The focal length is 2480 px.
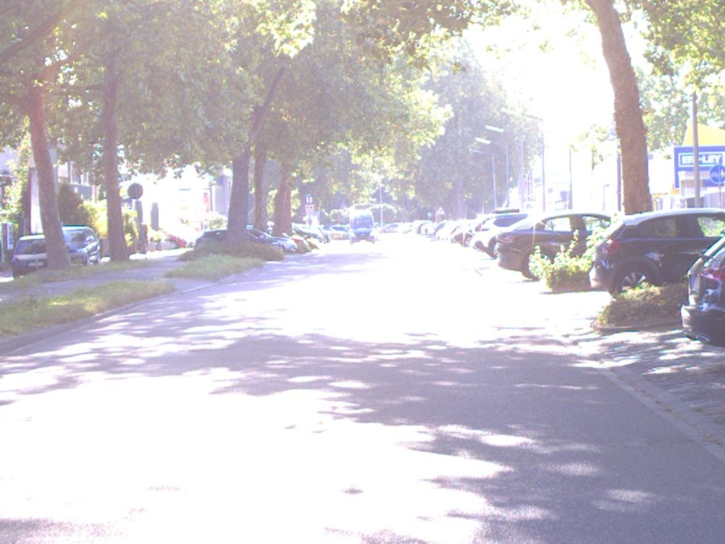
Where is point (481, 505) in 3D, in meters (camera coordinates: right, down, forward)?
(0.60, 1.17, 12.54)

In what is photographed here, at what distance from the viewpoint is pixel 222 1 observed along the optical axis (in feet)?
208

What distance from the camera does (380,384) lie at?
21.4 metres

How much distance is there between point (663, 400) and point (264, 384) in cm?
370

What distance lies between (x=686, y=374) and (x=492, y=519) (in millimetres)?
10162

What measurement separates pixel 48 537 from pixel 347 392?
908 centimetres

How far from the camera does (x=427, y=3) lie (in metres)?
34.6

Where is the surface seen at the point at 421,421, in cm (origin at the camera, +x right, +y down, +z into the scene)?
(42, 105, 1761)

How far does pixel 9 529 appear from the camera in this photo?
1176cm

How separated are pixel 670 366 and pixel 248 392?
15.2ft

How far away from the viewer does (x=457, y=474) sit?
557 inches

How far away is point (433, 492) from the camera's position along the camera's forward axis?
1337 cm

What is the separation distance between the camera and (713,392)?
19.7 metres

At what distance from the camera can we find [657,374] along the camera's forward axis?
22.4 meters

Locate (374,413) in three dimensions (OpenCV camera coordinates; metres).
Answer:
(0.09, 1.04, 18.55)

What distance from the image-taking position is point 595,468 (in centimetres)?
1451
